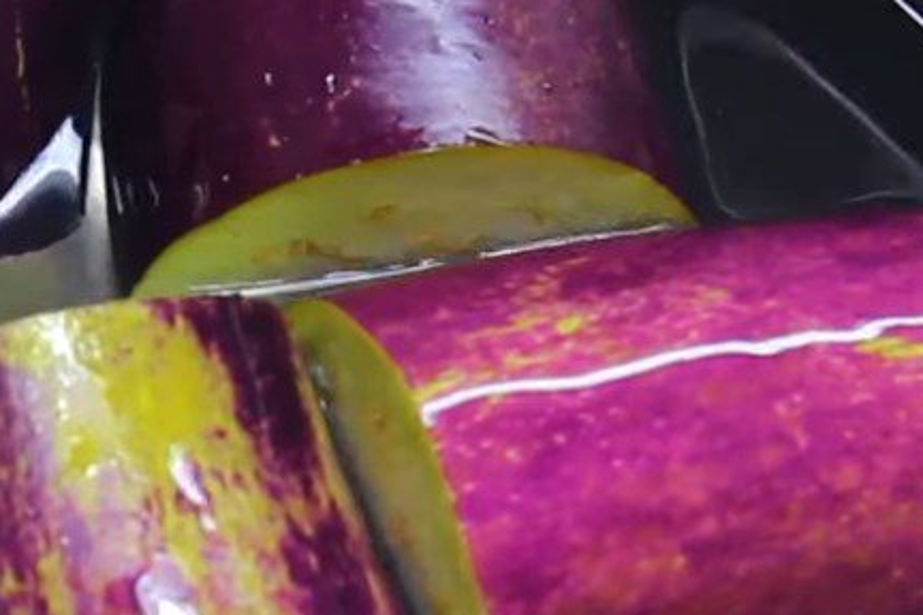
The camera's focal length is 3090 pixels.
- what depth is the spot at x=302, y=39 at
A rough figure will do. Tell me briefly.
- Its depth is about 30cm.
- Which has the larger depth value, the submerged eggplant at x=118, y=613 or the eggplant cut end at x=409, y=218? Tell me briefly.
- The eggplant cut end is more distant.
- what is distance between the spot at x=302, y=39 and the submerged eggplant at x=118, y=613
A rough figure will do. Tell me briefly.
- approx 7cm
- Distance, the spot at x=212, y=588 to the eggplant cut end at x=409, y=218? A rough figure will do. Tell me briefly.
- That's roughly 6cm.
